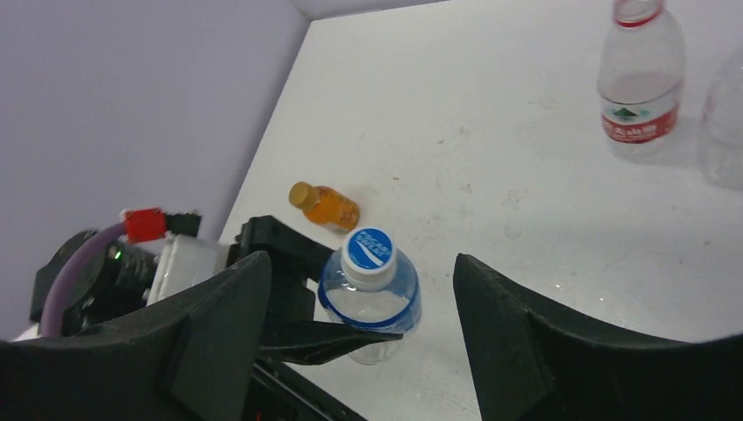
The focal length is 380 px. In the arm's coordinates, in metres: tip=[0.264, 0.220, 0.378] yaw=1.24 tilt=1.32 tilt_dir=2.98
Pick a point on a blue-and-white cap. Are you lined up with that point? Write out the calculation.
Blue-and-white cap: at (370, 250)
Going straight down, the gripper lands at: (540, 329)
Gap right in the picture ≈ -0.025 m
Gap up in the picture ≈ 0.017 m
Picture right, in the arm's axes = (cos(yaw), sin(yaw)) = (cos(1.24), sin(1.24)) = (0.325, 0.946)
Picture up, in the arm's axes = (-sin(yaw), cos(yaw)) = (-0.946, 0.325)
Move = gap right × picture right + gap up × picture up = -0.025 × (0.325, 0.946) + 0.017 × (-0.946, 0.325) = (-0.024, -0.018) m
Goal = tip + move = (0.264, 0.220) + (-0.024, -0.018) = (0.240, 0.202) m
Length of the move = √((-0.024)² + (-0.018)²) = 0.030 m
Lined up (within 0.02 m)? 0.030 ≥ 0.02, so no
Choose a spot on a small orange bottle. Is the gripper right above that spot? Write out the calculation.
Small orange bottle: at (329, 208)
Going straight down, the gripper lands at: (540, 329)
Gap right in the picture ≈ -0.263 m
Gap up in the picture ≈ 0.187 m
Picture right, in the arm's axes = (cos(yaw), sin(yaw)) = (cos(1.24), sin(1.24)) = (0.325, 0.946)
Picture up, in the arm's axes = (-sin(yaw), cos(yaw)) = (-0.946, 0.325)
Move = gap right × picture right + gap up × picture up = -0.263 × (0.325, 0.946) + 0.187 × (-0.946, 0.325) = (-0.262, -0.188) m
Goal = tip + move = (0.264, 0.220) + (-0.262, -0.188) = (0.002, 0.032) m
Length of the move = √((-0.262)² + (-0.188)²) = 0.322 m
Lined up (within 0.02 m)? 0.322 ≥ 0.02, so no
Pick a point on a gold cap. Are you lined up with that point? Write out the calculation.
Gold cap: at (302, 193)
Going straight down, the gripper lands at: (540, 329)
Gap right in the picture ≈ -0.279 m
Gap up in the picture ≈ 0.198 m
Picture right, in the arm's axes = (cos(yaw), sin(yaw)) = (cos(1.24), sin(1.24)) = (0.325, 0.946)
Picture up, in the arm's axes = (-sin(yaw), cos(yaw)) = (-0.946, 0.325)
Move = gap right × picture right + gap up × picture up = -0.279 × (0.325, 0.946) + 0.198 × (-0.946, 0.325) = (-0.278, -0.200) m
Goal = tip + move = (0.264, 0.220) + (-0.278, -0.200) = (-0.014, 0.020) m
Length of the move = √((-0.278)² + (-0.200)²) = 0.342 m
Lined up (within 0.02 m)? 0.342 ≥ 0.02, so no
